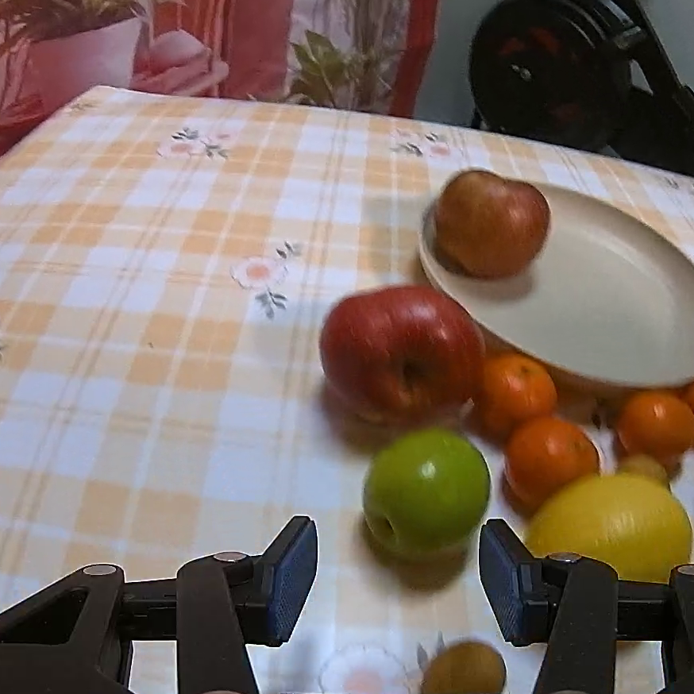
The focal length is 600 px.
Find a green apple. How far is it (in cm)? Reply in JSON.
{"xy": [427, 489], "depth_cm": 19.6}
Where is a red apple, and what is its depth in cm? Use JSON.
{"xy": [400, 352], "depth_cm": 23.0}
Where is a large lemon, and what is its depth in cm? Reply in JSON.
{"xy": [626, 521], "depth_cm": 18.5}
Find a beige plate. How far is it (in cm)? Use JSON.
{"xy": [612, 306], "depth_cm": 34.9}
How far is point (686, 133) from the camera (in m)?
1.090
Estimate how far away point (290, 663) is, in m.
0.188
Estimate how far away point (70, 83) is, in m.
0.498
